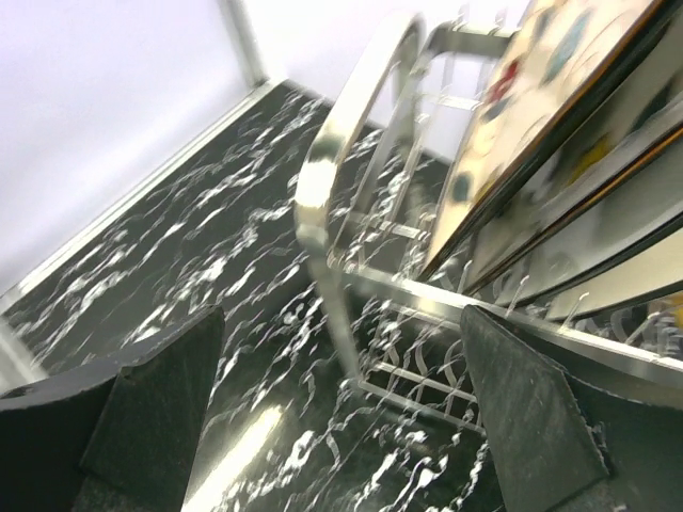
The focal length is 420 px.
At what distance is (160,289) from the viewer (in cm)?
68.5

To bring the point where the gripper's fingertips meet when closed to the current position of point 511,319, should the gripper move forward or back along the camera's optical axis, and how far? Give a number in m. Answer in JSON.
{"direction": "forward", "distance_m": 0.076}

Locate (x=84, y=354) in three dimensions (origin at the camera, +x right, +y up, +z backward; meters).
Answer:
(-0.405, -0.146, -0.642)

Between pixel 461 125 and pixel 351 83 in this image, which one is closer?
pixel 351 83

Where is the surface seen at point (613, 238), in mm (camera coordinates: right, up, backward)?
(110, 9, -171)

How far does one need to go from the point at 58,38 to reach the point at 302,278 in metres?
0.520

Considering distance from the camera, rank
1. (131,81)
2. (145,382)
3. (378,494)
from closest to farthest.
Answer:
(145,382)
(378,494)
(131,81)

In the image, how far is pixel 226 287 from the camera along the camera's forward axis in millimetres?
675

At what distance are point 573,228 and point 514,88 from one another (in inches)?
5.17

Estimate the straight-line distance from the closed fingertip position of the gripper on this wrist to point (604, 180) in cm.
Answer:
11.8

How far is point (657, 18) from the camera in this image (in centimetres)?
13.7

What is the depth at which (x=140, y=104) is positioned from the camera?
2.557 ft

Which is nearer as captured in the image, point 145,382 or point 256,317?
point 145,382

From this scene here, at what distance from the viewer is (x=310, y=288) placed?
65.8 cm

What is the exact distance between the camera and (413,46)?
0.323m

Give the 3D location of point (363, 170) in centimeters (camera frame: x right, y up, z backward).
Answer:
(3.2, 16.6, -76.6)

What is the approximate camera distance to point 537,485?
9.1 cm

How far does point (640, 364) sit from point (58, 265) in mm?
843

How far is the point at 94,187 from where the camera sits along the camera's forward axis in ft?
2.615

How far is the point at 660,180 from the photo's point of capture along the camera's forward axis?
0.146 m

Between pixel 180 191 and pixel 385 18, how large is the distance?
0.603 meters

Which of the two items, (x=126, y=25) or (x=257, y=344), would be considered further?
(x=126, y=25)

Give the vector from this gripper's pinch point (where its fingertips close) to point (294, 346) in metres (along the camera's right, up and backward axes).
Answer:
(-0.074, -0.106, -0.465)

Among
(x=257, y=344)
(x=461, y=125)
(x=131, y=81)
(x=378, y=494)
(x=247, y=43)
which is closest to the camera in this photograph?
(x=378, y=494)

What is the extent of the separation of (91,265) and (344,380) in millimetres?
491

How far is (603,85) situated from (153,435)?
0.608 ft

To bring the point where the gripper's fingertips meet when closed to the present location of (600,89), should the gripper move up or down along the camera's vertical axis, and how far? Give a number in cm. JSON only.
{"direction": "up", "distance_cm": 8.4}
